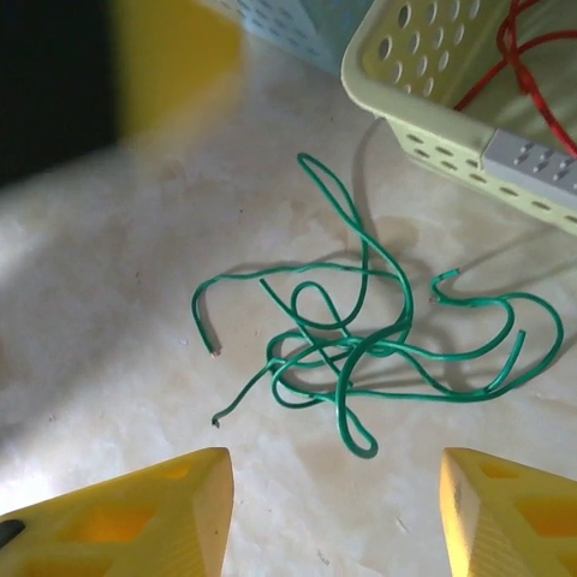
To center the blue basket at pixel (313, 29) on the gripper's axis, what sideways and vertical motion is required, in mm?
Left: 9 mm / up: 88 mm.
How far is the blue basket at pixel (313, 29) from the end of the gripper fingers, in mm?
205 mm.
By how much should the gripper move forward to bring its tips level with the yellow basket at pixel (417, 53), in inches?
6 in.
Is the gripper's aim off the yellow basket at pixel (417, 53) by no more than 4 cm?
No.
